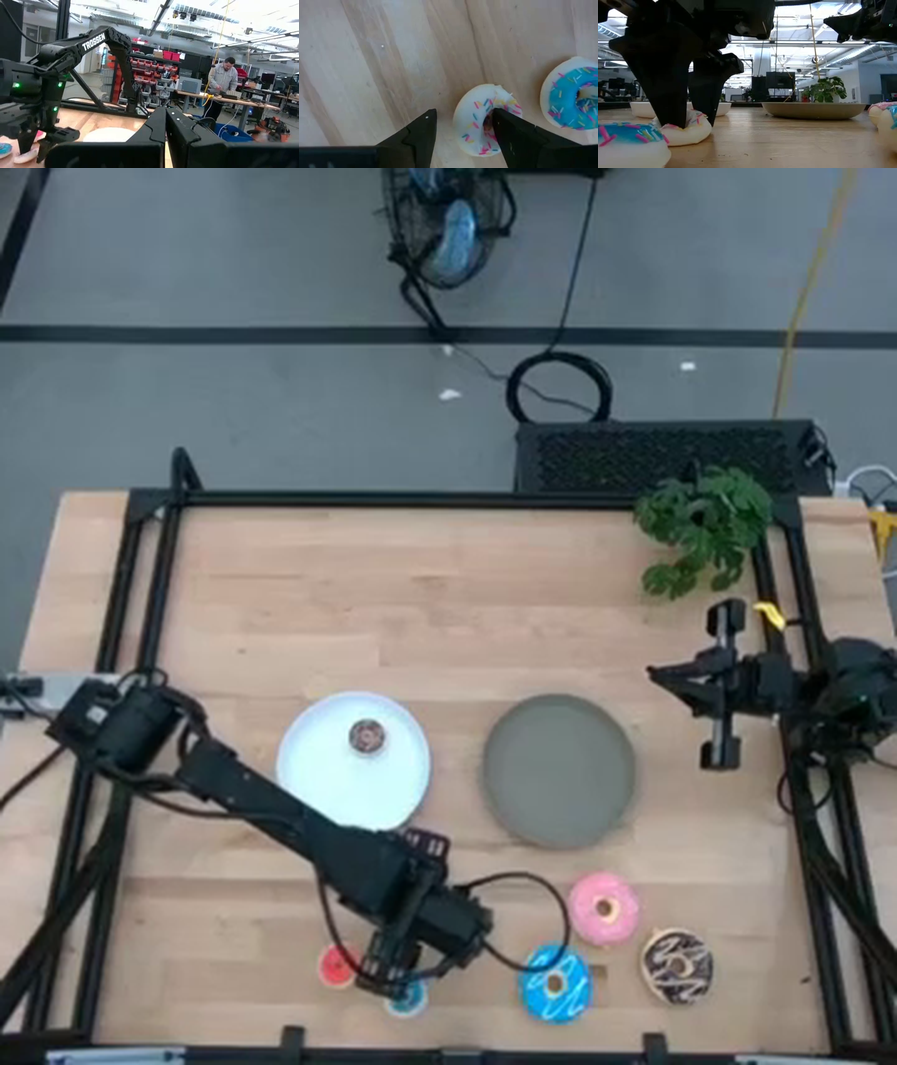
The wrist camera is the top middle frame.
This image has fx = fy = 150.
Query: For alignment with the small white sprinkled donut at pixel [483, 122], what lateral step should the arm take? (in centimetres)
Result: 1.1 cm right.
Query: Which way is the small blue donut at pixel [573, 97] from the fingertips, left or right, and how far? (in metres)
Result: 0.066 m right.
